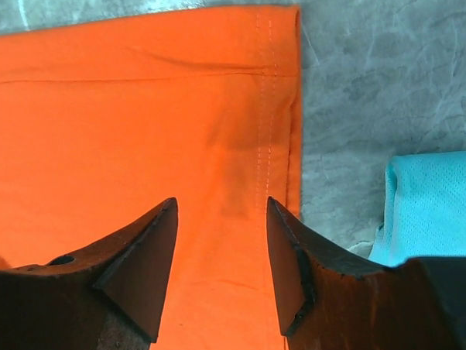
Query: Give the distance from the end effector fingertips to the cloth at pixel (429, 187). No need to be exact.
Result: 10 cm
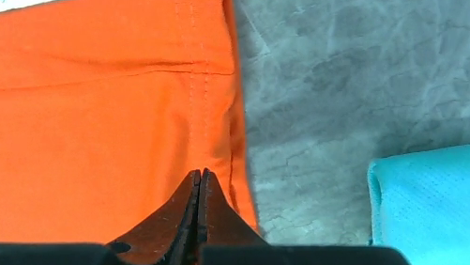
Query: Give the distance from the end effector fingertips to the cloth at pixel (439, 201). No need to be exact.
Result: 9 cm
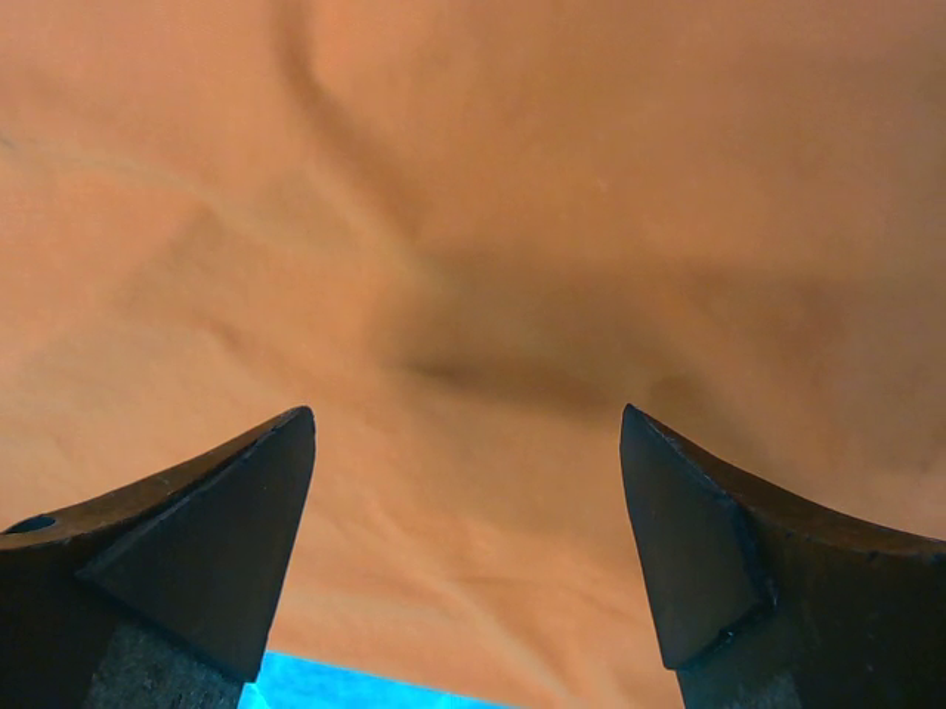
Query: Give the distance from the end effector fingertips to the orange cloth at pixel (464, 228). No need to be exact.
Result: 5 cm
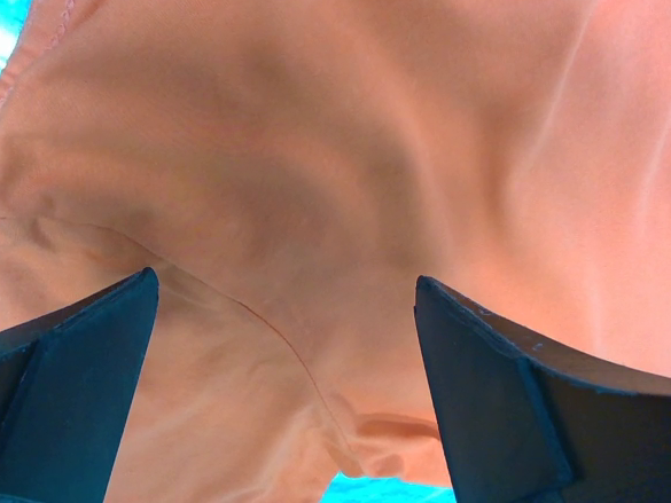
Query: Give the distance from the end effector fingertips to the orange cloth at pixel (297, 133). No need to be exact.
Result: 5 cm
